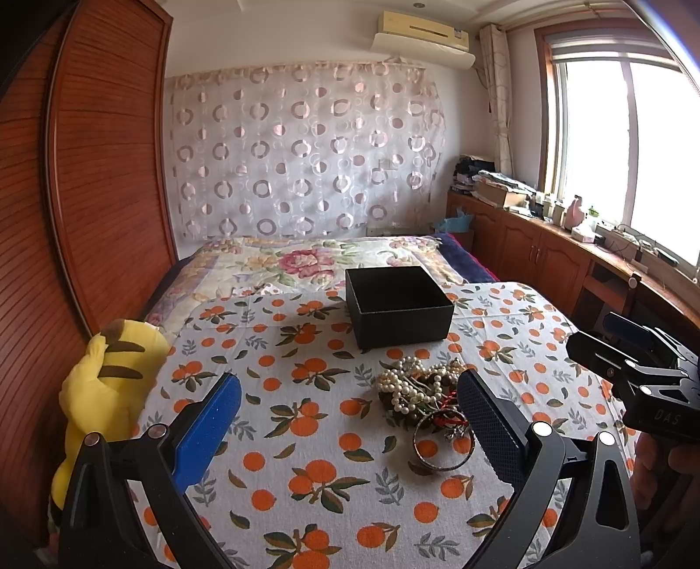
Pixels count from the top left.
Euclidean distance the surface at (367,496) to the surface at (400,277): 334 millimeters.
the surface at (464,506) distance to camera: 163 millimeters.
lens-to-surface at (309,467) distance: 206 millimeters.
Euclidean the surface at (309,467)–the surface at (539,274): 1654 millimeters.
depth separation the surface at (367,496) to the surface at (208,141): 1470 millimeters.
